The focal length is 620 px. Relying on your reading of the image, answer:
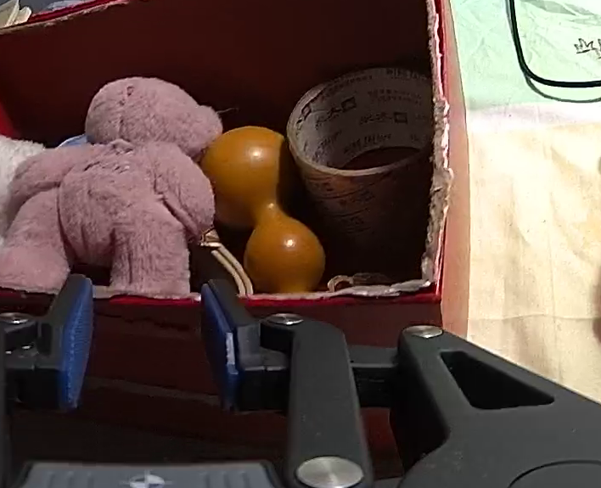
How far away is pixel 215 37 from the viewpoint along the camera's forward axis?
32.4 centimetres

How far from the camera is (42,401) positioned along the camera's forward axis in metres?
0.093

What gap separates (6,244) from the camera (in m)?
0.269

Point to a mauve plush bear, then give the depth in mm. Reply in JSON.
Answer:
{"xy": [118, 181], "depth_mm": 276}

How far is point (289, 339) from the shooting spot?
10.3 centimetres

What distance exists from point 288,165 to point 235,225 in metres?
0.040

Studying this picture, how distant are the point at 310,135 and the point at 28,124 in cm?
19.9

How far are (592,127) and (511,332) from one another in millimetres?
136

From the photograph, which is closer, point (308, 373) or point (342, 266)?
point (308, 373)

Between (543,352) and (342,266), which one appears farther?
(342,266)

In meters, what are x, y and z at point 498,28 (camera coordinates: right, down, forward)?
(0.143, -0.141, 0.408)

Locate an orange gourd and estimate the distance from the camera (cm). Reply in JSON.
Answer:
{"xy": [260, 199], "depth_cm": 31.6}

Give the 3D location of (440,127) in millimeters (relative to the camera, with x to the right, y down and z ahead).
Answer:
(44, -34, 189)

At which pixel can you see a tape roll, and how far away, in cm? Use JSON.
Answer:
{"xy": [372, 139], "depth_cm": 36.1}

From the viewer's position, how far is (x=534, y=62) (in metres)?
0.380

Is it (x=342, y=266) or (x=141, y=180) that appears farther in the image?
(x=342, y=266)

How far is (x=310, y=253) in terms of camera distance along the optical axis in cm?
30.0

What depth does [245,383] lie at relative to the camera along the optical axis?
0.322ft

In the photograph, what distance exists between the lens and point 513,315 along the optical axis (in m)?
0.284

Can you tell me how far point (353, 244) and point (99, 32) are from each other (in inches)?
7.21
